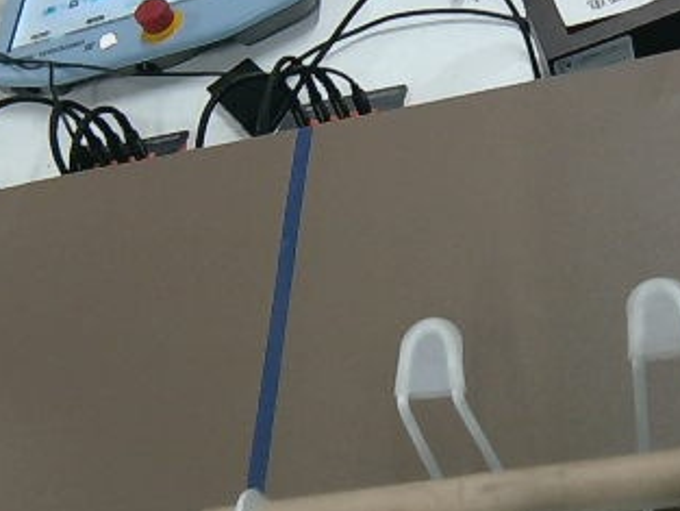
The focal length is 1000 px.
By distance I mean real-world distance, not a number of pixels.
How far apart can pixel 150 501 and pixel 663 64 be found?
345 millimetres

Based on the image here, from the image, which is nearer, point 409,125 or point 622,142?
point 622,142

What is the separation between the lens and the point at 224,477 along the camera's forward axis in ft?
1.595

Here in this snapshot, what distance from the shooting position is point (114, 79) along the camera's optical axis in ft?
2.848

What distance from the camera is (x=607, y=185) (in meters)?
0.496

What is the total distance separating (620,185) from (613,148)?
0.082 feet

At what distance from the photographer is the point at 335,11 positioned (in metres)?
0.822

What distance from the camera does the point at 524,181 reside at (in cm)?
51.8

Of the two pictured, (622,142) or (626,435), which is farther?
(622,142)

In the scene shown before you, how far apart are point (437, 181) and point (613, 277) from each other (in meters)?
0.119

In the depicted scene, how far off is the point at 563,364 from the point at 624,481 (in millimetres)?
224

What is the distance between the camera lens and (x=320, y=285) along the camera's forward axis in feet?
1.741

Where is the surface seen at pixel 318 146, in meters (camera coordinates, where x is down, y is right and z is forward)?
(-0.062, -0.012, 0.589)

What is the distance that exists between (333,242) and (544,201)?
11.5cm

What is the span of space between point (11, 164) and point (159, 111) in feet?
0.449

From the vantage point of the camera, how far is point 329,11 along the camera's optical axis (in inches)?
32.46

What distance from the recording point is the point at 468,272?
1.636 ft

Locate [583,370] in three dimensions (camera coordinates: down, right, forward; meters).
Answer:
(0.052, 0.110, 0.443)

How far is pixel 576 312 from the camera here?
462 millimetres

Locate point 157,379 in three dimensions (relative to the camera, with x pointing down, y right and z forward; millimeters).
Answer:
(65, -94, 537)

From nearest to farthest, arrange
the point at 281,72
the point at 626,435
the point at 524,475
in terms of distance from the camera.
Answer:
1. the point at 524,475
2. the point at 626,435
3. the point at 281,72

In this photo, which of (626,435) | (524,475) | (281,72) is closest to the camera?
(524,475)

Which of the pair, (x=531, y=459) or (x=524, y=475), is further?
(x=531, y=459)
